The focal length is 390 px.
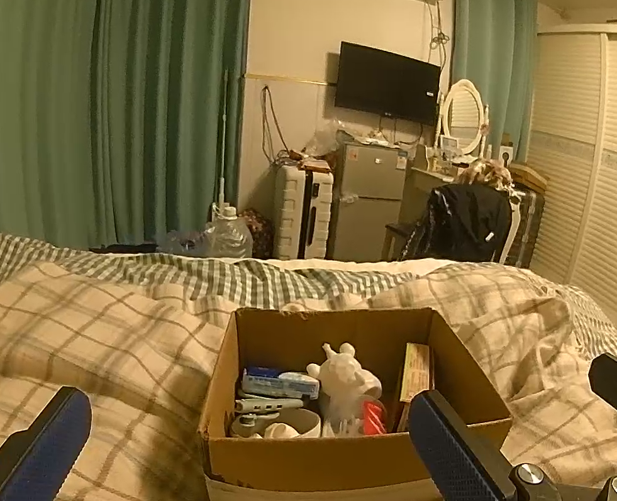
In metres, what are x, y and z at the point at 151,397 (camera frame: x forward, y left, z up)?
(0.300, 0.135, -0.128)

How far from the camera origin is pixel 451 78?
2.412 metres

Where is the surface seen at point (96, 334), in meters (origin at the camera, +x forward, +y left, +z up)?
(0.345, 0.214, -0.084)

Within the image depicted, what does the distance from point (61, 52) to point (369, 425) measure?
1.900 m

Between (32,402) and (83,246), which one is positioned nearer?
(32,402)

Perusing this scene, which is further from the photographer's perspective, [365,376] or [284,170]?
[284,170]

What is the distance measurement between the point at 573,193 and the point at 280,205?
2042mm

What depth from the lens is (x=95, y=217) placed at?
2.123 m

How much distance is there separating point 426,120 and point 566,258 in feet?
4.467

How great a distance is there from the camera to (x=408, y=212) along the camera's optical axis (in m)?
2.307

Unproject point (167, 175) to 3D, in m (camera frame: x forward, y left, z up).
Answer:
(2.266, 0.862, 0.478)

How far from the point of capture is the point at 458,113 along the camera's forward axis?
2456mm

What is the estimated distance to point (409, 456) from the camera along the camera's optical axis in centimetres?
21.5

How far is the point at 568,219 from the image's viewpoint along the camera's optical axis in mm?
2273

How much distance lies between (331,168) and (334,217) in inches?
10.98

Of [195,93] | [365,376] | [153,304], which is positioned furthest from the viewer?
[195,93]

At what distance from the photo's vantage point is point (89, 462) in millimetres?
203

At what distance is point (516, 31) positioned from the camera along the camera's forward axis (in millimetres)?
2375

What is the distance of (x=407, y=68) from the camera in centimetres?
227.2

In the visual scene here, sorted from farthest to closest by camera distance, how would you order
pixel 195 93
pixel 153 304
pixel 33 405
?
pixel 195 93 → pixel 153 304 → pixel 33 405

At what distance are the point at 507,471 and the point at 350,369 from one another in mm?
290

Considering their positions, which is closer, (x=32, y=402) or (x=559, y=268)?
(x=32, y=402)

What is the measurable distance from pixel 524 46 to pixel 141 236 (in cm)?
318.2
